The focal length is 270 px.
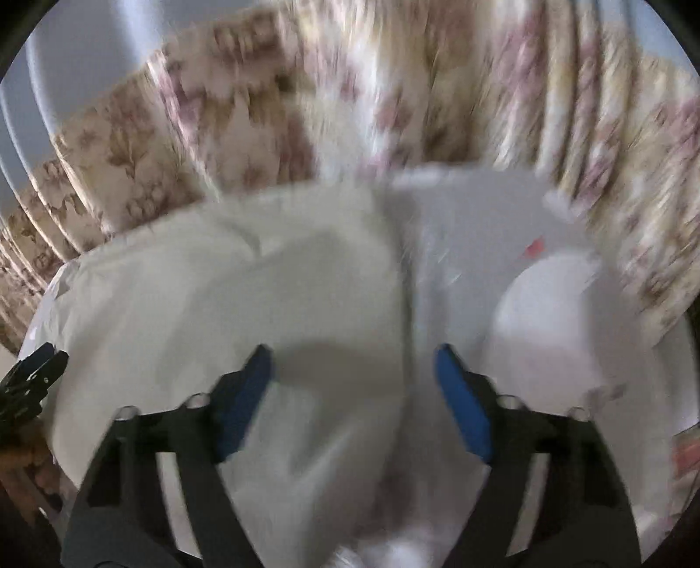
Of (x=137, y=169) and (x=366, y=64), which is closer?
(x=366, y=64)

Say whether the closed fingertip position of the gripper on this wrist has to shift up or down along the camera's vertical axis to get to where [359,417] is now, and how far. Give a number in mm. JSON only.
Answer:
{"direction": "down", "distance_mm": 37}

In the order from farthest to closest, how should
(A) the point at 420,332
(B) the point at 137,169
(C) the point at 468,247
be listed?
(B) the point at 137,169 → (C) the point at 468,247 → (A) the point at 420,332

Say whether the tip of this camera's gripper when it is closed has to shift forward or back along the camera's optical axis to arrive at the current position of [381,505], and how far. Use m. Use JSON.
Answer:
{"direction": "back", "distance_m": 0.031}

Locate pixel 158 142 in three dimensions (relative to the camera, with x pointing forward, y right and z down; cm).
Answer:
(34.3, -33.9, -24.2)

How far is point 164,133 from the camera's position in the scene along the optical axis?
335mm

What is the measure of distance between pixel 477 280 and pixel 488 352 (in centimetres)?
5.4

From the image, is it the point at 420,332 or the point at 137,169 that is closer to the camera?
the point at 420,332

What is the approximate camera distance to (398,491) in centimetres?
10.2

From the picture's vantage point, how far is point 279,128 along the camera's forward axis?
0.36 m

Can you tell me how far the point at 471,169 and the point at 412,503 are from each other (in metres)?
0.31

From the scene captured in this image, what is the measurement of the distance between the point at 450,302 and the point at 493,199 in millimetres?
131

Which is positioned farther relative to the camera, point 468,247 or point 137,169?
point 137,169

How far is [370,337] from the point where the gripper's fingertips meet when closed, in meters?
0.03

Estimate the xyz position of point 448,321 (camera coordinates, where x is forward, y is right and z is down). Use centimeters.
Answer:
(15.8, 6.1, 2.6)

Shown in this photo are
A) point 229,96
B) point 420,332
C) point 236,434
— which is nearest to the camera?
point 236,434

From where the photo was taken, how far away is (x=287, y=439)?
0.13m

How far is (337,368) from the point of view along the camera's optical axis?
0.15 metres

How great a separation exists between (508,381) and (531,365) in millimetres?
19

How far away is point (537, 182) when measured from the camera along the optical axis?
0.24m

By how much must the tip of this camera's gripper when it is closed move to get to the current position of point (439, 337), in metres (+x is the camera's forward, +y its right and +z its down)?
(0.024, 0.052, -0.002)

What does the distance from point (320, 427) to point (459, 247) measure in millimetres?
157

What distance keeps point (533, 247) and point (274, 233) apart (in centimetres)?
21.6

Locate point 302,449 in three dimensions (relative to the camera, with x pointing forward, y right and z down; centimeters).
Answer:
(12.3, -2.5, 9.1)

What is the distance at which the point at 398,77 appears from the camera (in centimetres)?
23.4

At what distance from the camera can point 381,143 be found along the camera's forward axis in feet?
1.00

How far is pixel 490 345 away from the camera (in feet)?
0.47
